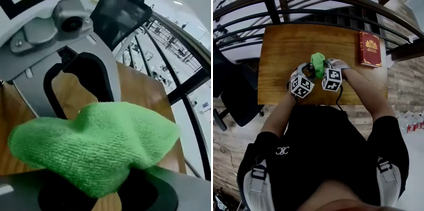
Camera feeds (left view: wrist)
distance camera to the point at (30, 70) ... 4.0 in.
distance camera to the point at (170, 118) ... 15.7 in.
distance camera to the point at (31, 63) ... 3.9 in.
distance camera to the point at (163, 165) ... 10.4 in.
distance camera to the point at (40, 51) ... 4.0 in.
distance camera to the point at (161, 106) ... 16.3 in.
